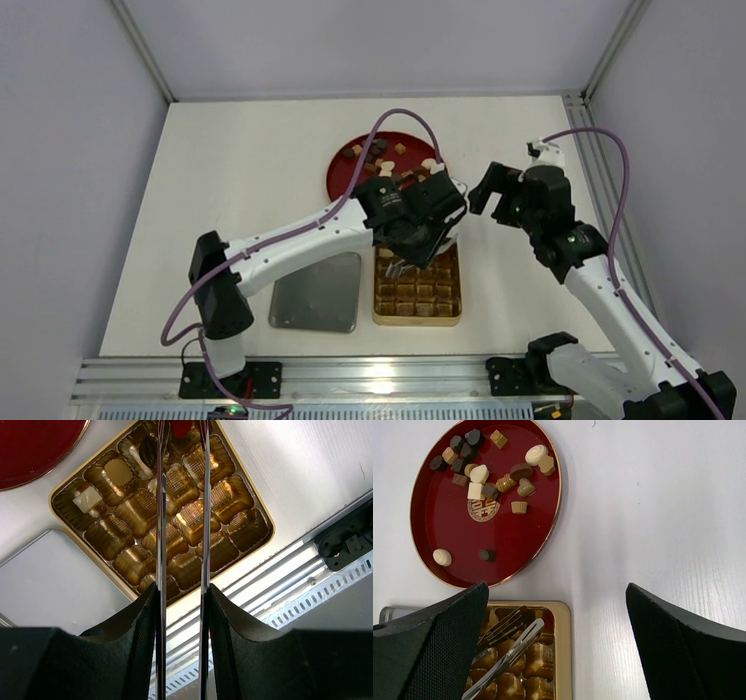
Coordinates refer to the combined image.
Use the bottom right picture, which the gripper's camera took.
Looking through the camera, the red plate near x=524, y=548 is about 0.355 m away.
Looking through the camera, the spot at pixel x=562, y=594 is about 0.331 m away.
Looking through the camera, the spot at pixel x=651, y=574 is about 0.292 m away.
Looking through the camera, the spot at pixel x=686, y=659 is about 0.077 m away.
